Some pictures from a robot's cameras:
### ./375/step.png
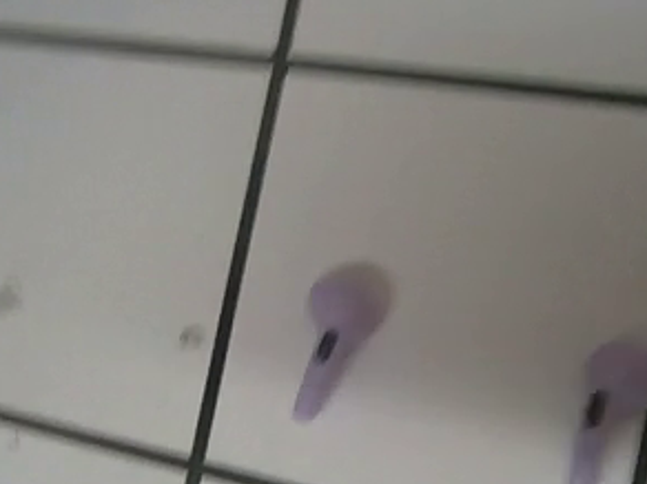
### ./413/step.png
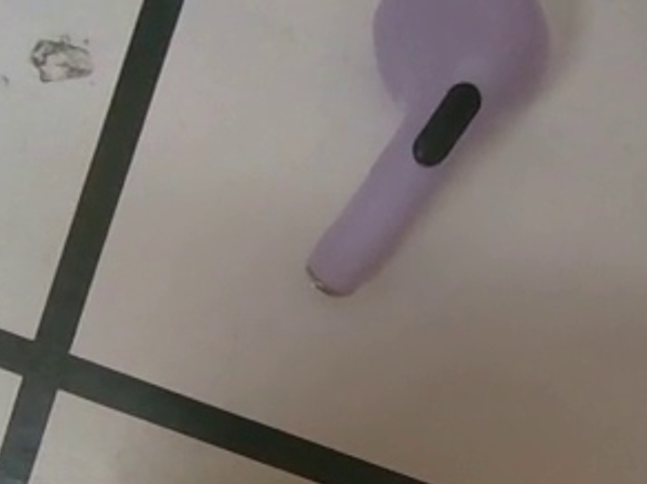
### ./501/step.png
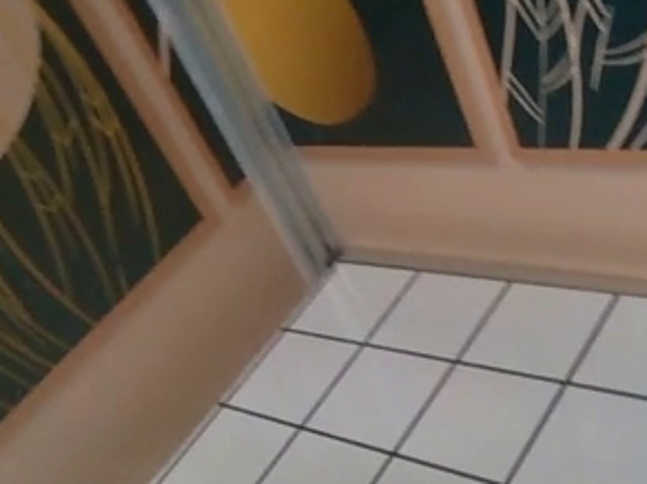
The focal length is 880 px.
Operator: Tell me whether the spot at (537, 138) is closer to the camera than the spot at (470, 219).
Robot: Yes
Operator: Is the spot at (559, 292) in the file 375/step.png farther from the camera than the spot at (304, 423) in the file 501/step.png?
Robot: No
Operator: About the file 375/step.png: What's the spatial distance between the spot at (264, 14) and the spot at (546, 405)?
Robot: 12 cm
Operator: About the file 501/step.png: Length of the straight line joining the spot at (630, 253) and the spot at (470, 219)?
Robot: 15 cm
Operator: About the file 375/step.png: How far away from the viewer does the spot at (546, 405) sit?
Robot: 18 cm
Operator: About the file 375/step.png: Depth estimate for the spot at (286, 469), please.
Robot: 20 cm
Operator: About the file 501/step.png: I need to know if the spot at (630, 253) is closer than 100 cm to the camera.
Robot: Yes
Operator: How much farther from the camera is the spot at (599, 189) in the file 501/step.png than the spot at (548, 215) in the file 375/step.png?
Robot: 50 cm
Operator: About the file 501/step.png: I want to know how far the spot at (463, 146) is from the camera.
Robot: 75 cm
